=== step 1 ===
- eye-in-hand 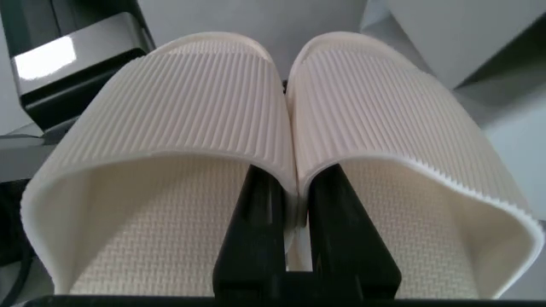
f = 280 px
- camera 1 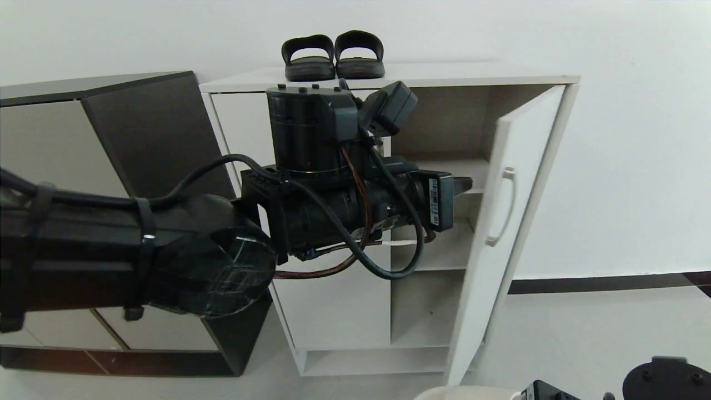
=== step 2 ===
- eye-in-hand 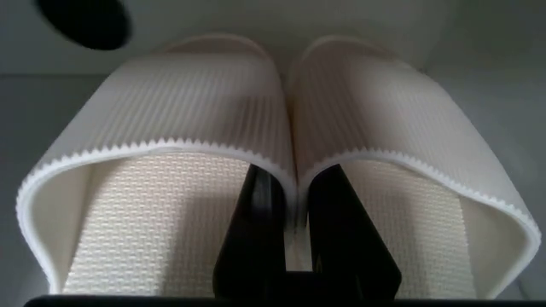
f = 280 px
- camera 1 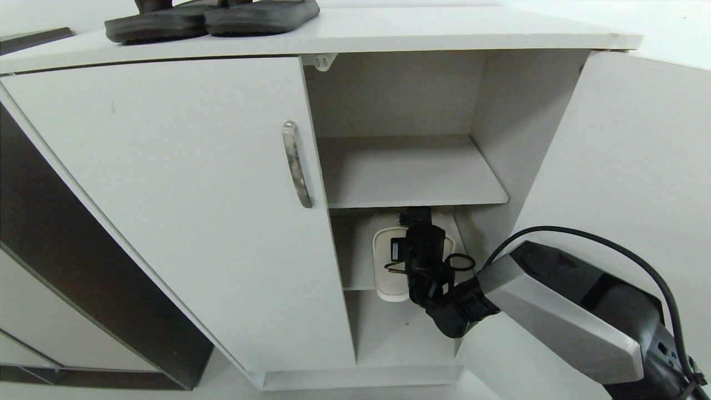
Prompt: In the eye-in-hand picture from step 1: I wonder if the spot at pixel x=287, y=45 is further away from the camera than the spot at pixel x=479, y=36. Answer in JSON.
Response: {"answer": true}

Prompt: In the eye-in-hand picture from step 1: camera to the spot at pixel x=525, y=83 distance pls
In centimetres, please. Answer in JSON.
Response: {"answer_cm": 49.4}

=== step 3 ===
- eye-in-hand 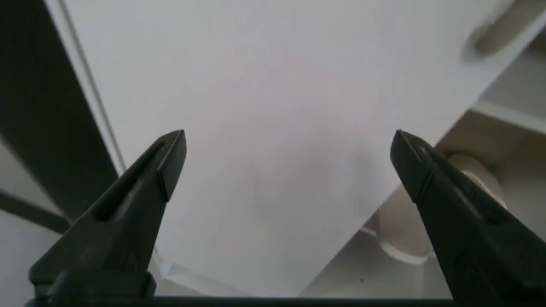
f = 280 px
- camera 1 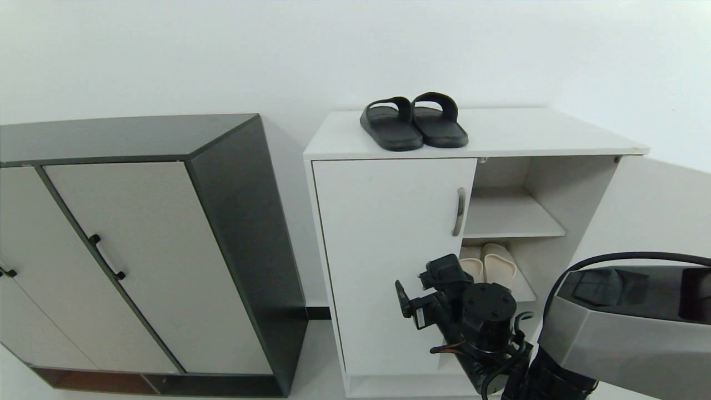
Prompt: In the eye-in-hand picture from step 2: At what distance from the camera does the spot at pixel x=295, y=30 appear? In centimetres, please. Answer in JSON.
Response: {"answer_cm": 21.5}

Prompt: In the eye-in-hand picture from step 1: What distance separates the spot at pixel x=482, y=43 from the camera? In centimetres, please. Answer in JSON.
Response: {"answer_cm": 46.8}

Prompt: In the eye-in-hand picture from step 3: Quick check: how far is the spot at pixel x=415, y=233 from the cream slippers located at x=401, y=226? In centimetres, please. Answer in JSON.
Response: {"answer_cm": 1.6}

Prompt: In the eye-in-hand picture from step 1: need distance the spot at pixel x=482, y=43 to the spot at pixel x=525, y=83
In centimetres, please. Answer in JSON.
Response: {"answer_cm": 11.7}

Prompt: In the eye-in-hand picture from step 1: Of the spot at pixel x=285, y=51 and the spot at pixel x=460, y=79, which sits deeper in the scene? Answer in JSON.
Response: {"answer": "spot at pixel x=285, y=51"}

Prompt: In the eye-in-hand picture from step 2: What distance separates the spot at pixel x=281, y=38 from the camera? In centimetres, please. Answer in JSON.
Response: {"answer_cm": 21.9}

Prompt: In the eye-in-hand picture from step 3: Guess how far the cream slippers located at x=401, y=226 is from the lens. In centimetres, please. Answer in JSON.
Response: {"answer_cm": 32.2}

